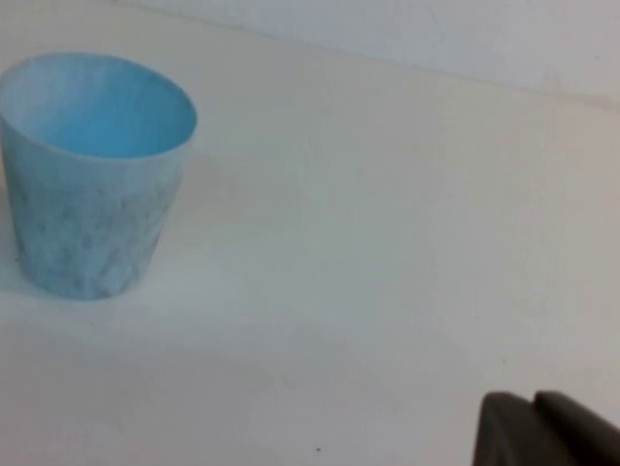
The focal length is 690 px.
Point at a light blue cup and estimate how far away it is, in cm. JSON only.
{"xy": [94, 172], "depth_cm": 23.8}
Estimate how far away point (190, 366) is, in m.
0.286
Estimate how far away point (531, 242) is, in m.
0.407
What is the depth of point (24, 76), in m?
0.256
